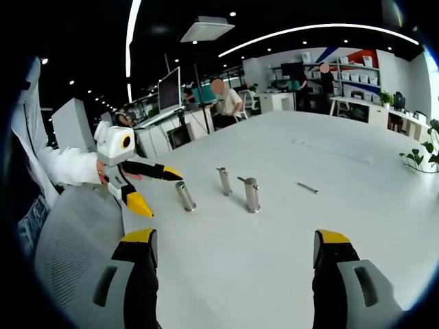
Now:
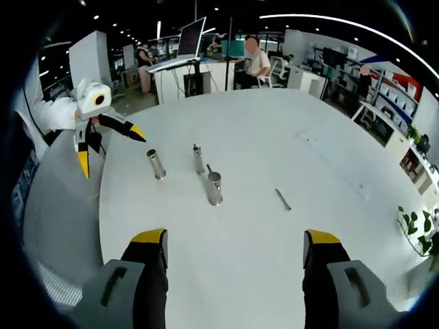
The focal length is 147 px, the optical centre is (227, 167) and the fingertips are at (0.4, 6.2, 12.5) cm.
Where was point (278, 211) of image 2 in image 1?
[308, 197]
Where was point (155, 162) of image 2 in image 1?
[184, 193]
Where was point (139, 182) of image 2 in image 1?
[172, 220]
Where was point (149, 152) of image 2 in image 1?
[178, 183]
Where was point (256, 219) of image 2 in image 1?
[295, 209]
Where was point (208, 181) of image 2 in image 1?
[242, 191]
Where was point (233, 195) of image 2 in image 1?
[267, 198]
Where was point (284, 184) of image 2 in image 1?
[302, 177]
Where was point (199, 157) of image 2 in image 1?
[226, 178]
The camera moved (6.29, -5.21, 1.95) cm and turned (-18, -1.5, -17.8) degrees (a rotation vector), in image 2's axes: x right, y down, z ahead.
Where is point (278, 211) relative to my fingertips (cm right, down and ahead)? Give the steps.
In image 1: (308, 197)
Lens distortion: too large to triangulate
Depth ~ 23.8 cm
Right of the camera ~ 8.9 cm
Down from the camera ~ 7.7 cm
From the fingertips = (right, down, depth) - fingertips = (8.9, 7.7, 23.8) - (0.4, 6.2, 12.5) = (8.5, 1.5, 11.3) cm
Would the fingertips close on that exact spot? no
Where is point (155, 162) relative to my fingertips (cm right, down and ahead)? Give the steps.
In image 1: (184, 193)
Lens distortion: too large to triangulate
Depth ~ 24.5 cm
Right of the camera ~ -13.2 cm
Down from the camera ~ -1.1 cm
From the fingertips = (right, down, depth) - fingertips = (-13.2, -1.1, 24.5) - (0.4, 6.2, 12.5) = (-13.6, -7.3, 12.0) cm
Would the fingertips close on that exact spot? no
